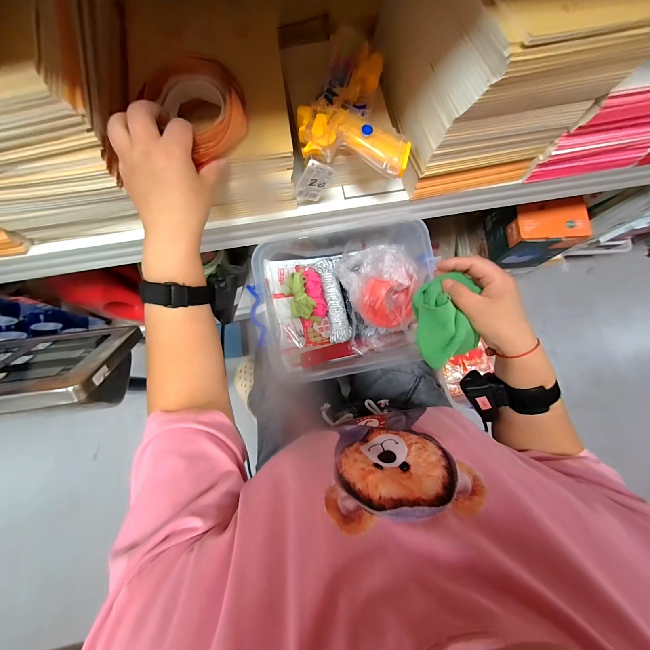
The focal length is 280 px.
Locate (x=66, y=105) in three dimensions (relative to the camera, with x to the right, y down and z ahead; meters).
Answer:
(-0.234, -0.199, 0.250)

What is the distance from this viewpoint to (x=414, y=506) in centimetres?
22.1

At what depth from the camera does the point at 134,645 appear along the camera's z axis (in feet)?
0.490

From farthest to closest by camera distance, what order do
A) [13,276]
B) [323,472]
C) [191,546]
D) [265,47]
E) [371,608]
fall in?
[13,276]
[265,47]
[323,472]
[191,546]
[371,608]

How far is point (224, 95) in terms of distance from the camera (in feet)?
0.994

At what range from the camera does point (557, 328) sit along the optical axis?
1287mm

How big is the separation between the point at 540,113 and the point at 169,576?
638 mm

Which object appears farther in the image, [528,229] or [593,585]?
[528,229]

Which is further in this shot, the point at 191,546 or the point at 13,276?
the point at 13,276

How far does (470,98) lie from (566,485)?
531 millimetres

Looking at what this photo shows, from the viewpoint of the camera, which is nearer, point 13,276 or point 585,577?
point 585,577

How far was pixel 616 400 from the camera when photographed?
1.131 meters

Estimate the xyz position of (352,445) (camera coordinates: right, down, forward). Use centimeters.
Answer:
(2.8, 12.2, 28.1)

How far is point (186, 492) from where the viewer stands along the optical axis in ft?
0.757

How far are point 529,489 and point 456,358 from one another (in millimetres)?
775

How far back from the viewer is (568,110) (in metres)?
0.361

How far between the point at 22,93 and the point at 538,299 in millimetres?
1641

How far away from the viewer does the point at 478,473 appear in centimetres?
23.6

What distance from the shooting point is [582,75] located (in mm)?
336

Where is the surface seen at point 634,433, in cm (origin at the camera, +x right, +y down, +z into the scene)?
(119.5, 42.1, 108.1)

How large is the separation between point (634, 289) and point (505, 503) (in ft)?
4.634

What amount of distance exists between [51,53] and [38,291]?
70.2 cm

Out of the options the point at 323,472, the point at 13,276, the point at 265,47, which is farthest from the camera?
the point at 13,276
